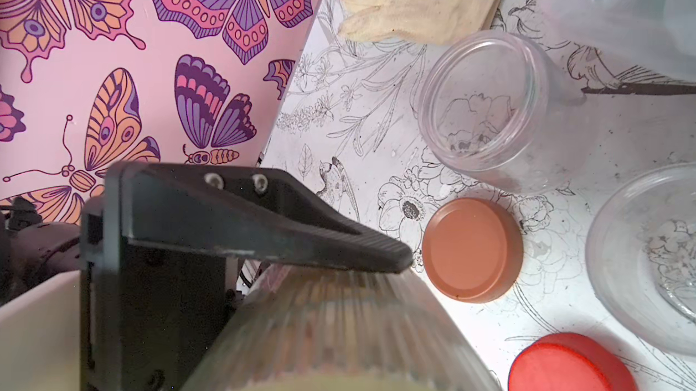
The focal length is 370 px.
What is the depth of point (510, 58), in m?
0.21
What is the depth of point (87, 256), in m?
0.12
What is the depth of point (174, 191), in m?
0.10
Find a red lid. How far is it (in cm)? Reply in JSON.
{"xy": [570, 380], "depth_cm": 23.2}
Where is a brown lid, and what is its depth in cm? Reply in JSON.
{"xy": [470, 244], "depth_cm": 30.8}
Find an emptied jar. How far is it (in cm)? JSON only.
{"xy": [508, 126], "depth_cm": 20.8}
